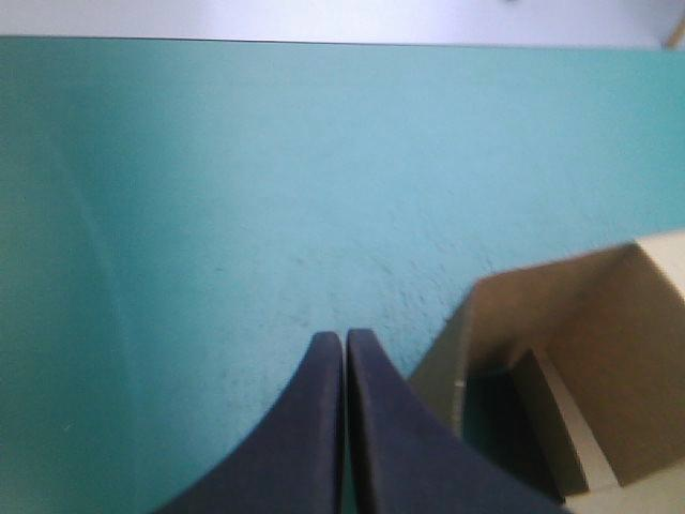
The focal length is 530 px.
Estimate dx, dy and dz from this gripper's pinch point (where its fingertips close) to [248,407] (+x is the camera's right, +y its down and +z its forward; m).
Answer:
(-0.067, 0.098, 0.268)

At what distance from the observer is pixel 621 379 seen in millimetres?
343

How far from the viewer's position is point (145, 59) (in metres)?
0.500

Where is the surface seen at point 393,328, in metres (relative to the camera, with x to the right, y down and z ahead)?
(0.046, 0.082, 0.442)

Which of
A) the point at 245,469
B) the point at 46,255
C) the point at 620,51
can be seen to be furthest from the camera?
the point at 620,51

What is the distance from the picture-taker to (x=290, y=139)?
49.8 cm

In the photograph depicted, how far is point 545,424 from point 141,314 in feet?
1.061

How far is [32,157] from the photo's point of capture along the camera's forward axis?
43.2cm

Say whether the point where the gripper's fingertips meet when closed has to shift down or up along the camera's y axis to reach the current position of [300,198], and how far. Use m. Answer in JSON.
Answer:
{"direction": "up", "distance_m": 0.060}

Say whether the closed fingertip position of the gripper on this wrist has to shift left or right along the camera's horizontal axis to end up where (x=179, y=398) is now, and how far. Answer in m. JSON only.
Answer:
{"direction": "left", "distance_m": 0.115}

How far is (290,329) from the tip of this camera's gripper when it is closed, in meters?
0.307

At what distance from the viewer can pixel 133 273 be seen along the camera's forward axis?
0.410m

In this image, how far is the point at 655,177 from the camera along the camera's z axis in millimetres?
588

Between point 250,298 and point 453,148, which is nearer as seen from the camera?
point 250,298

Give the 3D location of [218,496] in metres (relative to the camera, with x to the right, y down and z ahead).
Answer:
(-0.014, 0.031, 0.062)

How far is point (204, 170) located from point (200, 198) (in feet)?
0.092

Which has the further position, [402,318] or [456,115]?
[456,115]

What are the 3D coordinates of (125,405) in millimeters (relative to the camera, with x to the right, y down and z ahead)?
(-147, 121, 369)

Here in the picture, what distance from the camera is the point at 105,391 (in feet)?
1.215

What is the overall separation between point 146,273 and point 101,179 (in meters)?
0.092

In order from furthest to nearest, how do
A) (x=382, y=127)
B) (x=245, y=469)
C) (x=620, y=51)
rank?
(x=620, y=51) > (x=382, y=127) > (x=245, y=469)

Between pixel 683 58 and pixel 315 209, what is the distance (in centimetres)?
55.5

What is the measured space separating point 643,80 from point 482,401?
0.467 meters

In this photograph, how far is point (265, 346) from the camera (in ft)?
1.345

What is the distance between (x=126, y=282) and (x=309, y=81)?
26.4 centimetres

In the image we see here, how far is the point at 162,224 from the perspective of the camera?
433 millimetres

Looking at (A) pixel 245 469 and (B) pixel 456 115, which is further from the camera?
(B) pixel 456 115
